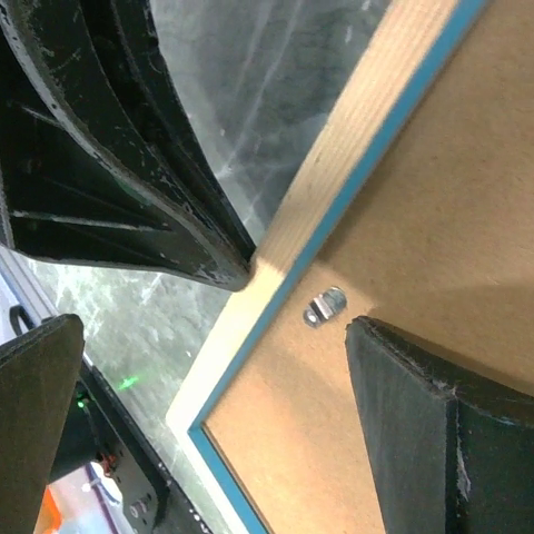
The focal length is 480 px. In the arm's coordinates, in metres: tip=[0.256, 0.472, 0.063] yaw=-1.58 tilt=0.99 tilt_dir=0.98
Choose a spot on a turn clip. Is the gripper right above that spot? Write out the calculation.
Turn clip: pixel (325, 306)
Spot straight below the gripper: (296, 294)
Gap right in the picture ≈ 0.013 m
Gap up in the picture ≈ 0.001 m
Picture right, in the arm's axes = (cos(yaw), sin(yaw)) = (cos(-1.58), sin(-1.58)) = (-0.009, -1.000)
Picture up, in the arm's axes = (-sin(yaw), cos(yaw)) = (1.000, -0.009)
Move = gap right · picture right + gap up · picture up = 0.013 · (-0.009, -1.000) + 0.001 · (1.000, -0.009) = (0.001, -0.013) m
New position = tip + move = (0.256, 0.472) + (0.001, -0.013) = (0.257, 0.459) m
Length of the move = √(0.001² + (-0.013)²) = 0.013 m
Lined up (within 0.02 m)? 0.013 < 0.02, so yes
